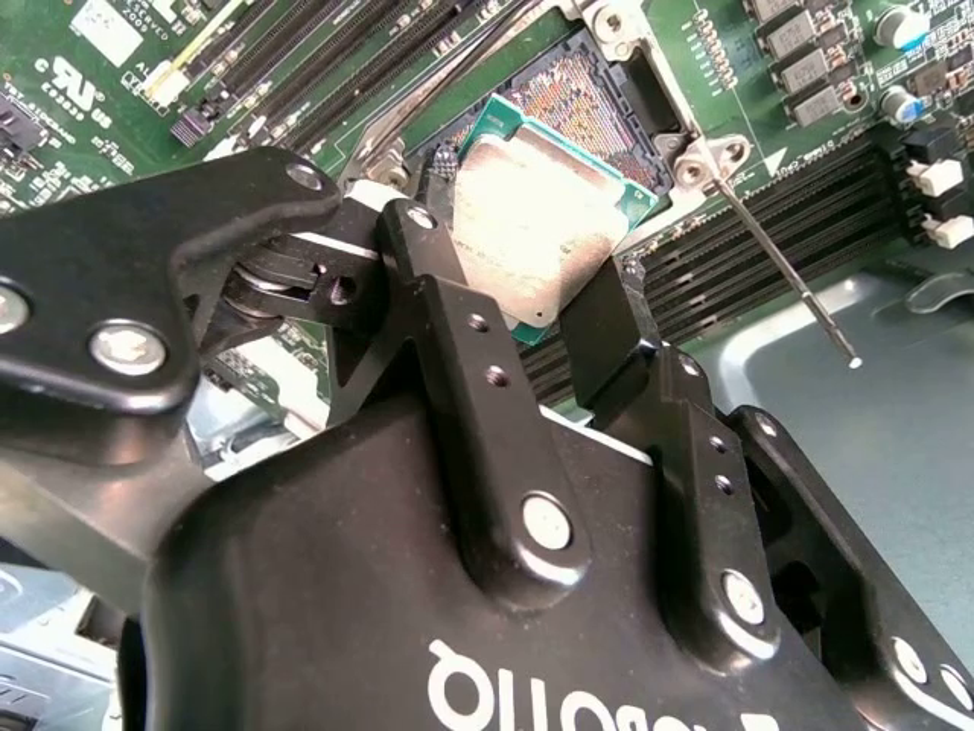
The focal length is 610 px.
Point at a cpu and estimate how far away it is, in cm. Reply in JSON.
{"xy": [534, 221], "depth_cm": 14.3}
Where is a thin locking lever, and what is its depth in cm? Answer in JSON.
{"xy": [784, 262], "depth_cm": 14.0}
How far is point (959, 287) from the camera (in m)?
0.170
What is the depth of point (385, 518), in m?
0.067
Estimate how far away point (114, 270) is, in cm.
7.0
